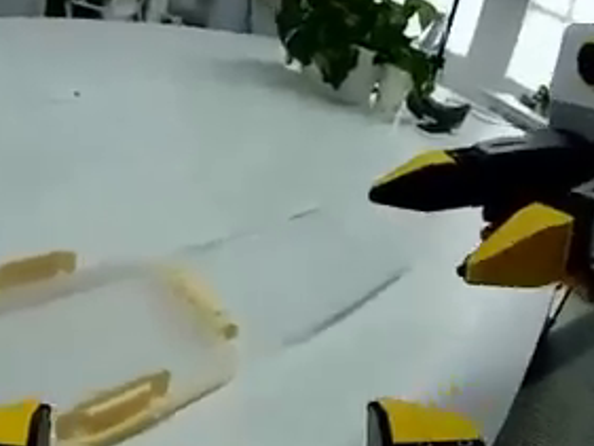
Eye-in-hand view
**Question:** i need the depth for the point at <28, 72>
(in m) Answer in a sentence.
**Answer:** In this image, the depth of the point at <28, 72> is roughly 0.545 meters.

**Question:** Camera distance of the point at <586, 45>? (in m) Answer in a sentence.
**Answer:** Seen from the camera, the point at <586, 45> lies at a depth of 0.192 meters.

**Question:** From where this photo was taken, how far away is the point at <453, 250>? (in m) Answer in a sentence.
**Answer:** The image puts the point at <453, 250> at a depth of 0.483 meters.

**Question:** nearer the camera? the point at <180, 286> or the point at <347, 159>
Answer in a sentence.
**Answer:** Of the point at <180, 286> and the point at <347, 159>, nearest the camera position is the point at <180, 286>.

